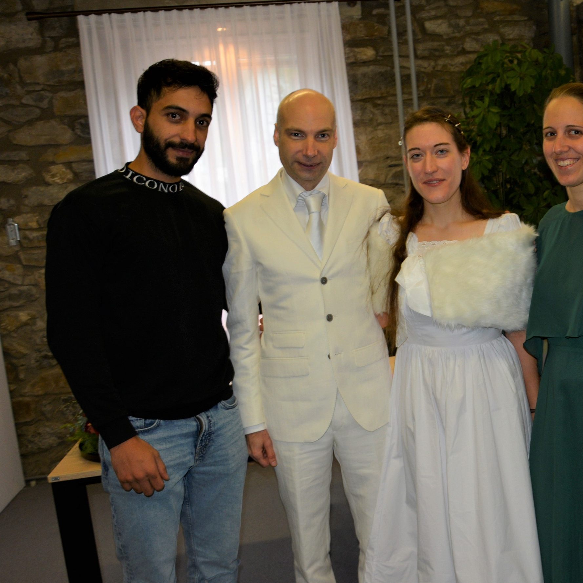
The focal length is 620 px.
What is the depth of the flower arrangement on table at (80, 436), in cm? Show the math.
Endpoints: (70, 423), (100, 461)
True size ≈ 15.8 cm
Apparent size = √((100 − 70)² + (461 − 423)²) = 48 px
Distance = focal length × true size ÷ apparent size = 620 × 15.8 ÷ 48 = 204.1 cm
